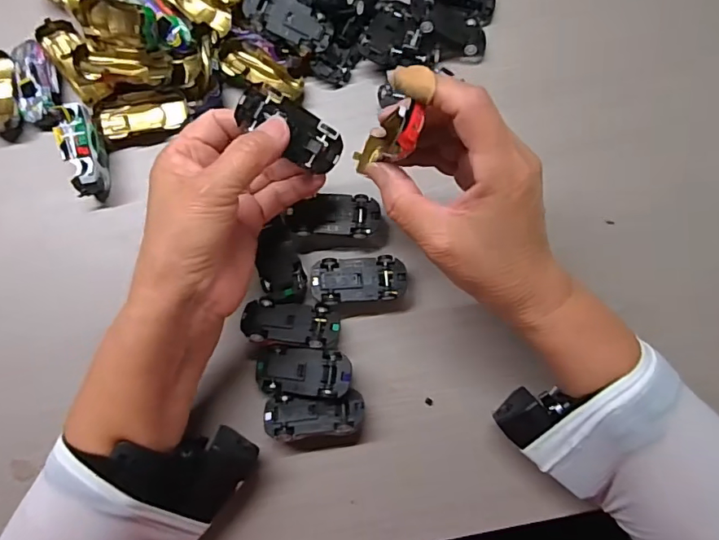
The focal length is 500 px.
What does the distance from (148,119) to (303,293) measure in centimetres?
17.7

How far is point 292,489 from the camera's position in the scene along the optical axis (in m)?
0.327

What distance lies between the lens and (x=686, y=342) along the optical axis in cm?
90.6

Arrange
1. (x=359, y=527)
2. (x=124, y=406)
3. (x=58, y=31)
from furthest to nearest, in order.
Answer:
(x=58, y=31) → (x=359, y=527) → (x=124, y=406)

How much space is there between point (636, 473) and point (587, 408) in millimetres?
53

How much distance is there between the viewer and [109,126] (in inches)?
14.37

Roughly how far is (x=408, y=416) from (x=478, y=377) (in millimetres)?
55

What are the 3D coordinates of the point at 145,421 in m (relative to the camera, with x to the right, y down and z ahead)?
(-0.116, 0.082, 0.267)

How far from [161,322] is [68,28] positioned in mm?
259

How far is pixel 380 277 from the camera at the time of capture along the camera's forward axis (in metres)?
0.341

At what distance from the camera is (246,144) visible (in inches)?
10.37

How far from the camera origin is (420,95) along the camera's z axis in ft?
0.796

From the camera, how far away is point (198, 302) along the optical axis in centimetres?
26.5

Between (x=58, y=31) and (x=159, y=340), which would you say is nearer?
(x=159, y=340)

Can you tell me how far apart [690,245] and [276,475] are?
0.852m

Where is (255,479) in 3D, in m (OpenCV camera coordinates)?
(-0.070, 0.141, 0.331)

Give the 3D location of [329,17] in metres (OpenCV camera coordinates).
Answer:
(-0.022, -0.186, 0.369)

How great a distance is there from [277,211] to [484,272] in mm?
138

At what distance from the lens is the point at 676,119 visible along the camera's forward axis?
871mm

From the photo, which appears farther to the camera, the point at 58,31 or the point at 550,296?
the point at 58,31

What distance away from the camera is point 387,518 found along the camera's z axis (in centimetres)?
33.1

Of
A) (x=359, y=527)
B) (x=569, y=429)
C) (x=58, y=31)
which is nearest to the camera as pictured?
(x=569, y=429)

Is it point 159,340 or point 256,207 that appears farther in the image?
point 256,207
